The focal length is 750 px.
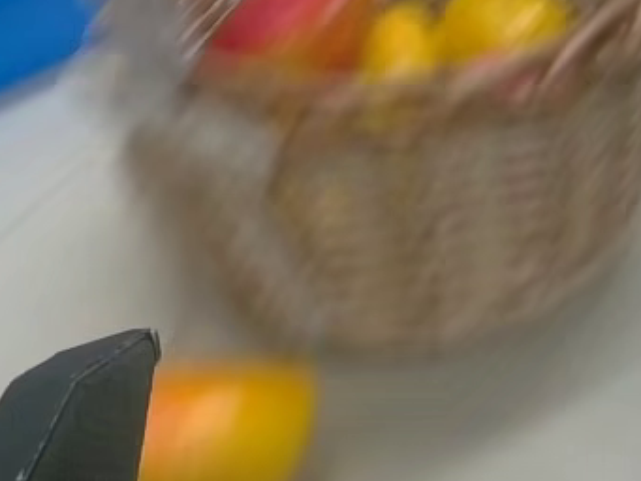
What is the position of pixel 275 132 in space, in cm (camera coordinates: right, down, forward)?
(-1.2, -2.8, 19.8)

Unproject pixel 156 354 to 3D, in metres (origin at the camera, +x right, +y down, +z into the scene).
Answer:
(-0.024, 0.017, 0.107)

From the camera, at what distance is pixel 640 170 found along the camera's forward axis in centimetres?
24.2

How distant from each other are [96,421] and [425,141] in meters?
0.134

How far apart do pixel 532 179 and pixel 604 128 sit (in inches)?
1.01

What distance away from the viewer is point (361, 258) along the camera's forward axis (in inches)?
8.73

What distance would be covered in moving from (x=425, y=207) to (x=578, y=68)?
0.053 m

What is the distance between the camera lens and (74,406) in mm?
72

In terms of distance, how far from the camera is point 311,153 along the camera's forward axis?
19.8 cm

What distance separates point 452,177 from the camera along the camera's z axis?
0.659 ft

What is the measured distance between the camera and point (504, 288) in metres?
0.235

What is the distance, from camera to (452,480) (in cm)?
21.8

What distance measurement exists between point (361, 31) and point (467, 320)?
141 millimetres

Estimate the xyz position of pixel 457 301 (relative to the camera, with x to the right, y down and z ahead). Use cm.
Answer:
(4.3, 2.0, 23.5)

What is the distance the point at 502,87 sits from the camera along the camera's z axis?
188 mm

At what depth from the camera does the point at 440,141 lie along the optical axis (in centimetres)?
19.3

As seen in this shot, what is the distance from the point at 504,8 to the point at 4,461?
0.307 m

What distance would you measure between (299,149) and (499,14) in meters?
0.168
